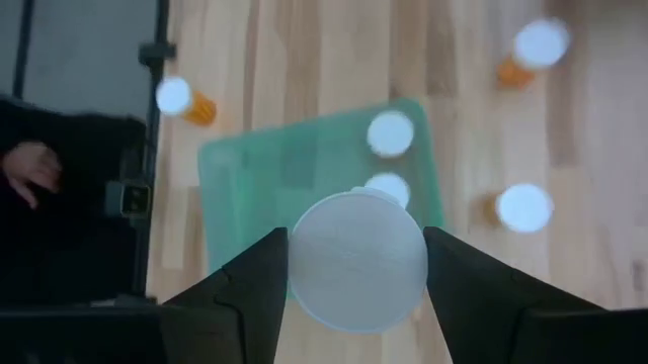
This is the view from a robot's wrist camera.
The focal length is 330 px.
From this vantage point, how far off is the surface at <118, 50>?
19.5 in.
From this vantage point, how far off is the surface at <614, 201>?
13.5 in.
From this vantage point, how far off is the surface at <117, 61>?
19.4 in.
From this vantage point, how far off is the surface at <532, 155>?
14.3 in.
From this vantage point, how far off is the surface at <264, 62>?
17.4 in.
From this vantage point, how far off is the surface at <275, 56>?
17.3 in.
